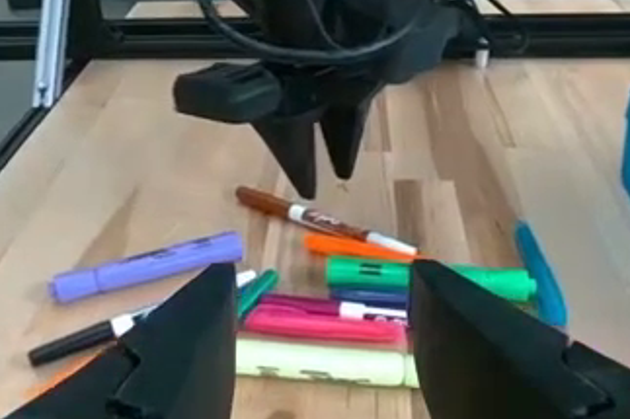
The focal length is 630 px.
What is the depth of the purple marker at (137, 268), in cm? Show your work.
Physical size ≈ 11.8 cm
Edges: (53, 289), (241, 244)
Size in the image = √((241 − 53)² + (289 − 244)²) = 193 px
Distance from the camera = focal length × physical size ÷ size in the image = 630 × 11.8 ÷ 193 = 38.5 cm
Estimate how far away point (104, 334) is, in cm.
35.6
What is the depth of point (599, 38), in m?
0.641
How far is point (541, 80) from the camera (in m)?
0.599
